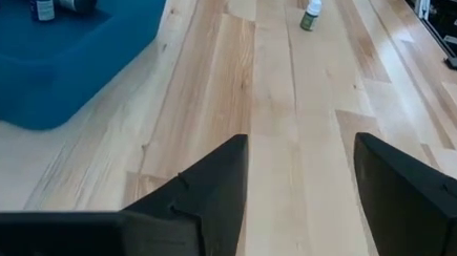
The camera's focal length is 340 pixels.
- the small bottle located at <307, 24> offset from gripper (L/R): 0.03 m to the right
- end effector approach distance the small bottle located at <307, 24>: 0.38 m
